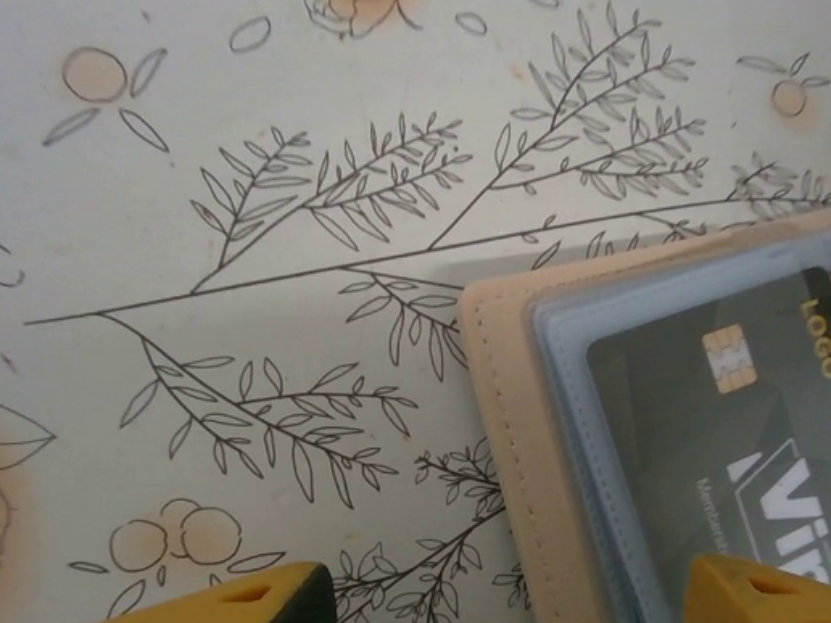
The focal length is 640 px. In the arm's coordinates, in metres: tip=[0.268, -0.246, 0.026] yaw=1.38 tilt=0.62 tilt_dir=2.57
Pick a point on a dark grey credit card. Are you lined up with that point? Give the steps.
Dark grey credit card: at (744, 422)
Spot straight below the gripper: (482, 565)
Error right in the image ≈ 0.045 m
Error up in the image ≈ 0.024 m
Image right, in the arm's axes = (cos(yaw), sin(yaw)) = (cos(1.38), sin(1.38)) = (0.190, 0.982)
Image up, in the arm's axes = (-sin(yaw), cos(yaw)) = (-0.982, 0.190)
Move = error right × image right + error up × image up = 0.045 × (0.190, 0.982) + 0.024 × (-0.982, 0.190) = (-0.015, 0.049) m
Target = tip + move = (0.268, -0.246) + (-0.015, 0.049) = (0.253, -0.197) m
Length of the move = √((-0.015)² + 0.049²) = 0.051 m
Lined up (within 0.02 m)? 0.051 ≥ 0.02, so no
